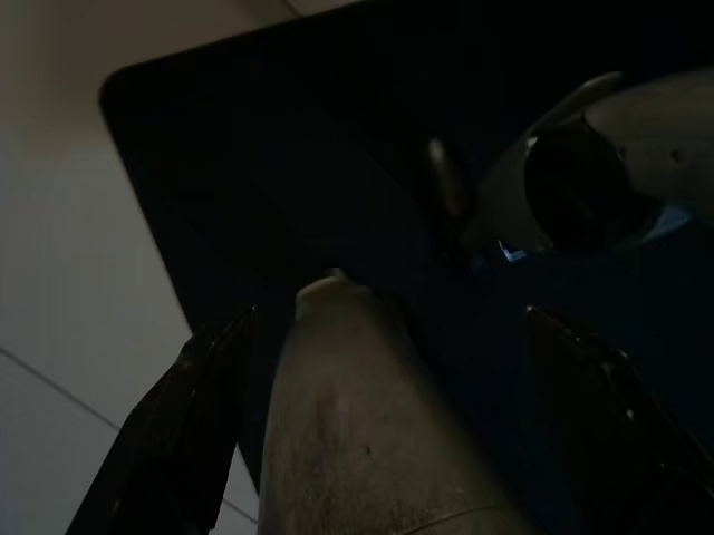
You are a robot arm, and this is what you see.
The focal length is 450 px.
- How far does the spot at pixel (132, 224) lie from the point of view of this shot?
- ~59.6 cm
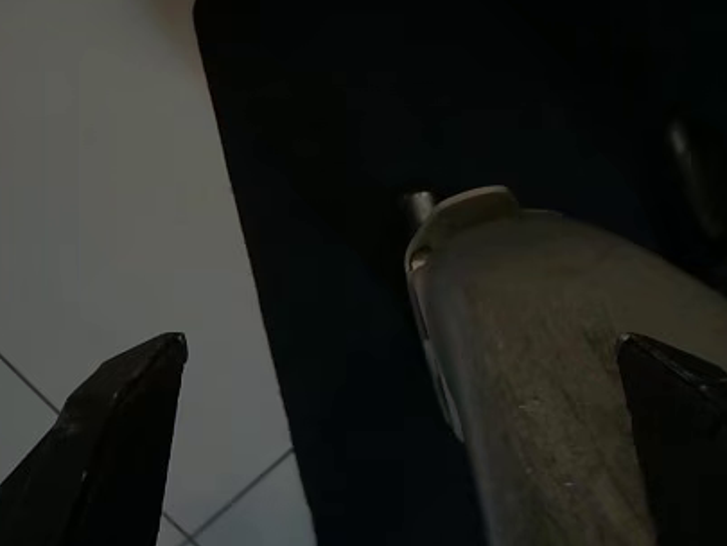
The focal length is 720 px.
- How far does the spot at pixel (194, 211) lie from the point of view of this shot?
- ~61.5 cm
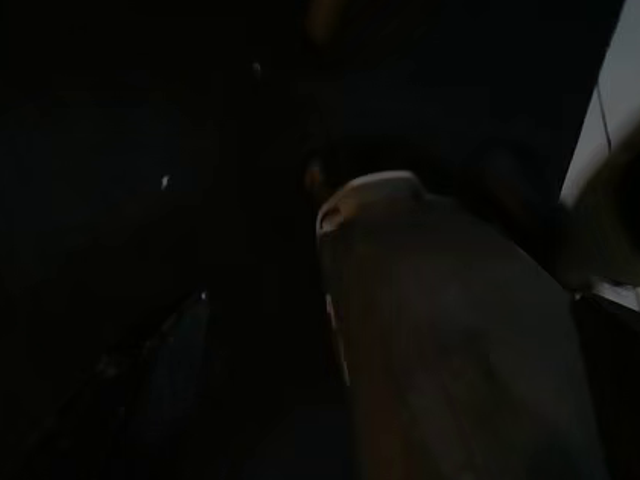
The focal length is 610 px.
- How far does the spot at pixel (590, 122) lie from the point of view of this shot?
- ~61.0 cm
